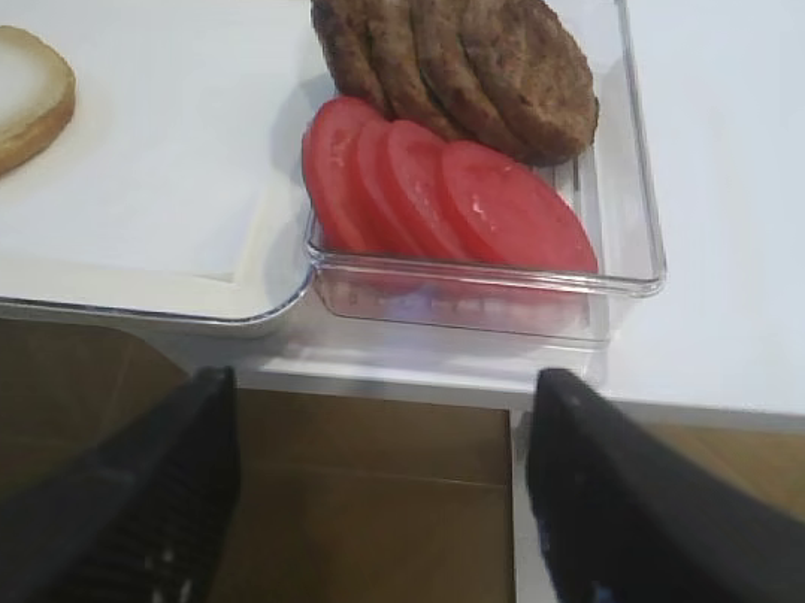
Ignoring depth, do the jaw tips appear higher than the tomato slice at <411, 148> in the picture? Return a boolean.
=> False.
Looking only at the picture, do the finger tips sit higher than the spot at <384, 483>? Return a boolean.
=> True.
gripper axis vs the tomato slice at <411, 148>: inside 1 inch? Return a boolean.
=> True
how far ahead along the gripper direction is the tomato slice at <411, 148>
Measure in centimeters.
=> Approximately 18.9 centimeters.
